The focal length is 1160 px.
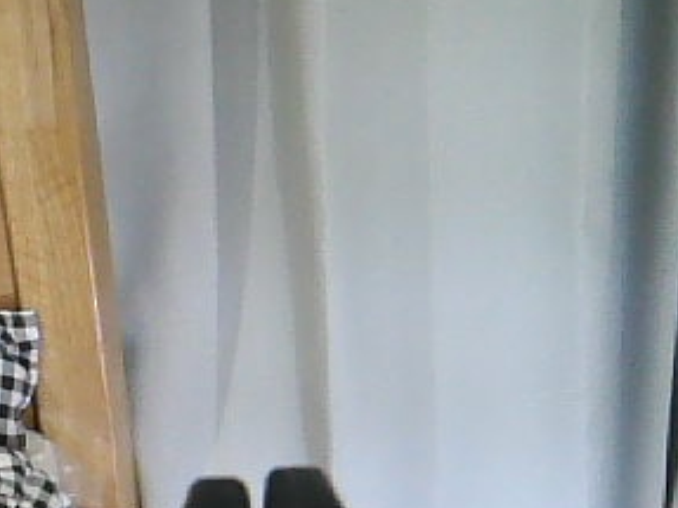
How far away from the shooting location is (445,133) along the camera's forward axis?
0.928 metres

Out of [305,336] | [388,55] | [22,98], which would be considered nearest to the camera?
[22,98]

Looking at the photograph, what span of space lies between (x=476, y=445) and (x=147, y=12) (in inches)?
17.88

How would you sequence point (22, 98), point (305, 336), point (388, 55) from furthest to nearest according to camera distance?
1. point (305, 336)
2. point (388, 55)
3. point (22, 98)

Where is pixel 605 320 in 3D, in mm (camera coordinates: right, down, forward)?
(216, 54, 974)

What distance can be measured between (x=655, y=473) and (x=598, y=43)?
47.6cm

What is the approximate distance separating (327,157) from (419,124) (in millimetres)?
91

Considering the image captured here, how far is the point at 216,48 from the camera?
3.058 feet

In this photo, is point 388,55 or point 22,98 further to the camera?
point 388,55

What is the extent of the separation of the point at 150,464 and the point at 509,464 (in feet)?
1.015

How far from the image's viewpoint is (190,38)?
92.6cm

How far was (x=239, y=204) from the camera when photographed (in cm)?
96.4

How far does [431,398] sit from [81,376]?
297mm

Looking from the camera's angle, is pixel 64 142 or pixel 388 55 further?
pixel 388 55

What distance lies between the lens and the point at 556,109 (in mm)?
913

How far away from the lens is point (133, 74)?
0.925m

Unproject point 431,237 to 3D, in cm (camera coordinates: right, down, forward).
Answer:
(7.4, -1.3, 95.6)

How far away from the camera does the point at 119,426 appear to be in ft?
3.102

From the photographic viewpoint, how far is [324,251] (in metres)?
0.898

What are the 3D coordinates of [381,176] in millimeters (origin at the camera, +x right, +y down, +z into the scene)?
(33, -60, 913)

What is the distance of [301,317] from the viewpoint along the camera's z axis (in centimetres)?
95.3

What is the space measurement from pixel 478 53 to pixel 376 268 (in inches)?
7.20

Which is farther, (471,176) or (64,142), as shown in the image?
(471,176)
